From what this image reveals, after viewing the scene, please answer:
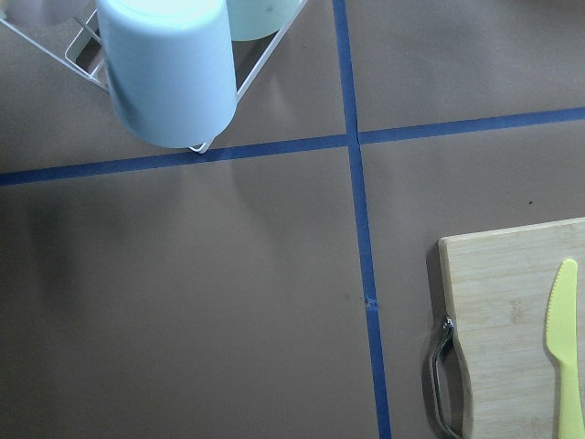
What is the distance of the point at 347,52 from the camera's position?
1.135 ft

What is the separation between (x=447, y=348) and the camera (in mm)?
348

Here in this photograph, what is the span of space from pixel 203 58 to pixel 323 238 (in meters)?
0.181

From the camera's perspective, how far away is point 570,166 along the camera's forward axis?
0.345 metres

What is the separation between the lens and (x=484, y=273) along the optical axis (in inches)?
13.18

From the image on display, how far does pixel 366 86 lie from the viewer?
34.6 cm

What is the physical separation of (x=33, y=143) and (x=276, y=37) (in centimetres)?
21.7

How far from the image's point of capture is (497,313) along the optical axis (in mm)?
335

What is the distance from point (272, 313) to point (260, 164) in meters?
0.123

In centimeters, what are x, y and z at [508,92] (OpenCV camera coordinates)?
(17.5, -10.5, 34.5)

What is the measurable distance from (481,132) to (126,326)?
0.332 metres

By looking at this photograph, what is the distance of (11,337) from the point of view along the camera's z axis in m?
0.352

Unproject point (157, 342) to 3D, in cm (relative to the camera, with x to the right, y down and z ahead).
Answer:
(-11.2, 9.9, 35.1)

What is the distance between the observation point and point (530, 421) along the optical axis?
337mm

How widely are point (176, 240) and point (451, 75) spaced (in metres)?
0.261

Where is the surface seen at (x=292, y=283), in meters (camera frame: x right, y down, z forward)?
(-0.001, 0.051, 0.349)

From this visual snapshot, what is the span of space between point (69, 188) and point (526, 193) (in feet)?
1.227

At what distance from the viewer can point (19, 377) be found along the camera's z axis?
0.352 m
